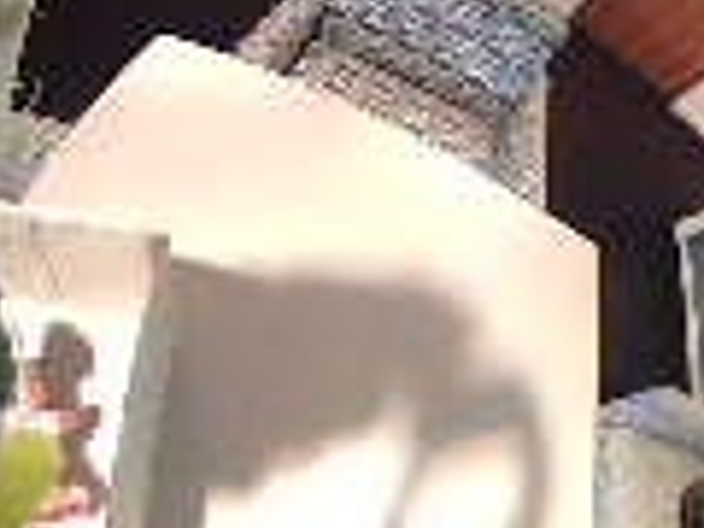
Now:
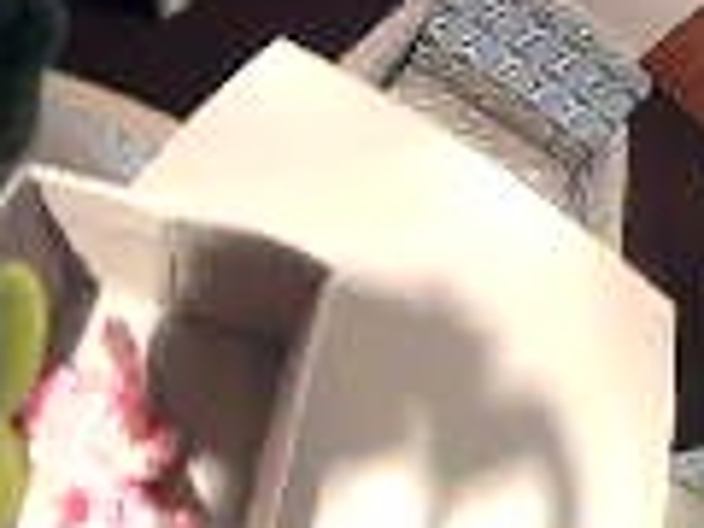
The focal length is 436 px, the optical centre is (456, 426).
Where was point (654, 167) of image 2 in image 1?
[591, 120]
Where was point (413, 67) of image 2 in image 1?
[321, 40]
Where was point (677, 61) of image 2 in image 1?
[613, 13]
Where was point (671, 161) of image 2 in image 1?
[611, 113]
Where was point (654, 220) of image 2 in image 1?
[593, 172]
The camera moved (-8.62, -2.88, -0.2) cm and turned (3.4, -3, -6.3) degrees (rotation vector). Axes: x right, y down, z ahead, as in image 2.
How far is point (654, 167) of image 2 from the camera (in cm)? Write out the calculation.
In image 1: (591, 120)
Lens distortion: too large to triangulate
Depth by eye ≈ 261.5 cm
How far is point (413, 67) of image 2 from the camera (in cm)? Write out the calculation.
In image 1: (321, 40)
Lens distortion: too large to triangulate
Depth by eye ≈ 108.5 cm
